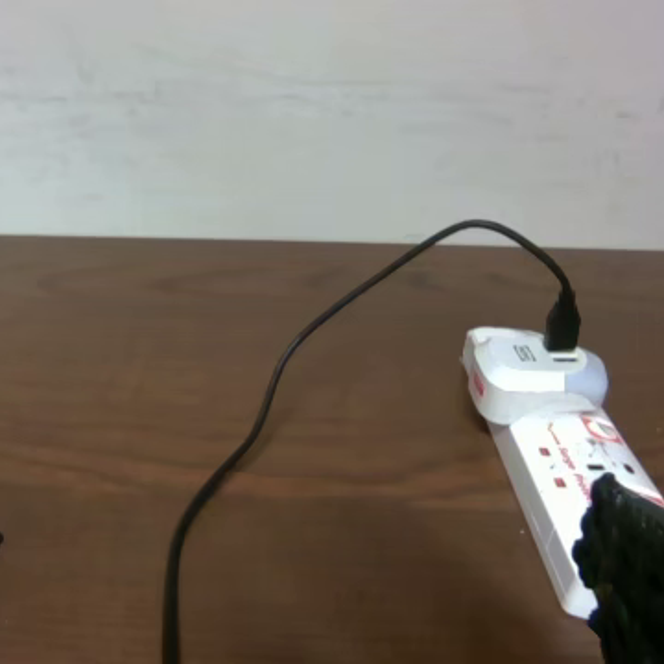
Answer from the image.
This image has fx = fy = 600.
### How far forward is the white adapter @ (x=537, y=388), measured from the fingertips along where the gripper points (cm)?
Close to 21.2 centimeters.

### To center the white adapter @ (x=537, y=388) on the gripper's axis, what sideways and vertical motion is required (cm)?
It's 14.6 centimeters right and 9.3 centimeters down.

